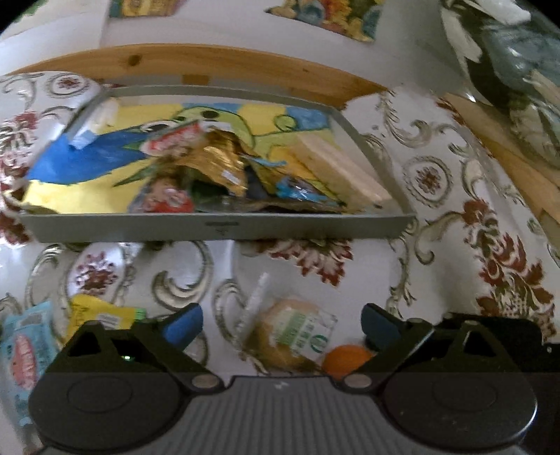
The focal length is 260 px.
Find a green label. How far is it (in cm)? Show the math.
Position in the image: (292, 332)
Opposite edges: (292, 354), (307, 314)
Span in the image = sqrt((307 - 292)^2 + (354 - 314)^2) = 43 px
Actual span ≈ 3.0 cm
Distance from the camera = focal length * actual span / span in the image = 260 * 3.0 / 43 = 18.1 cm
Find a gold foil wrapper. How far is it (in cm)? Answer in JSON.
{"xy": [218, 162], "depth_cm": 20.4}
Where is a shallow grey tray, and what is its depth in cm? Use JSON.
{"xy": [216, 229], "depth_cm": 18.2}
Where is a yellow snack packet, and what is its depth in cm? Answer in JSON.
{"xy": [94, 313], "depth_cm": 13.2}
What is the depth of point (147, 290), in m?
0.16
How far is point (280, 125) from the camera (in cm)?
34.0
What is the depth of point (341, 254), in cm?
22.2
